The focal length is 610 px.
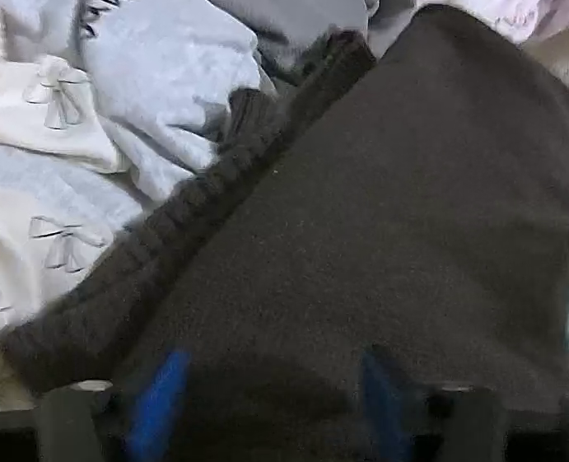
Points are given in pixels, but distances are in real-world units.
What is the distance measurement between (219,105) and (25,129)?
95 millimetres

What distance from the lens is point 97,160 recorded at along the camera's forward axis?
0.23m

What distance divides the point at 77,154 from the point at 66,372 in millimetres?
92

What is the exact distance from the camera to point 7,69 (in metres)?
0.23

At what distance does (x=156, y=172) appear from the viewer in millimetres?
236

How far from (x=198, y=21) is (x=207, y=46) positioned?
0.02m

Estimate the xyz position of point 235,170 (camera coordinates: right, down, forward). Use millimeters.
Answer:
(-19, -24, 246)

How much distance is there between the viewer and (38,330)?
0.17 meters

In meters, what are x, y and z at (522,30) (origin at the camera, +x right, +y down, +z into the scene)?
(0.291, -0.243, 0.689)

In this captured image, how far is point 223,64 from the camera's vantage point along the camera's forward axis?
1.022ft

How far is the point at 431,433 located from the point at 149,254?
13.2cm

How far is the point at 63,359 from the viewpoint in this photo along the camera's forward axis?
170 millimetres

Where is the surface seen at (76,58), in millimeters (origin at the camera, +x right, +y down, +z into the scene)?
(-96, -80, 270)

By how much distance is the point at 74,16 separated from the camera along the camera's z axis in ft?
0.94

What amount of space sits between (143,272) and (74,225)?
0.03m

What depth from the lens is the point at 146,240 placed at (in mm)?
210

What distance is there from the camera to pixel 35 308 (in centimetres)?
18.1
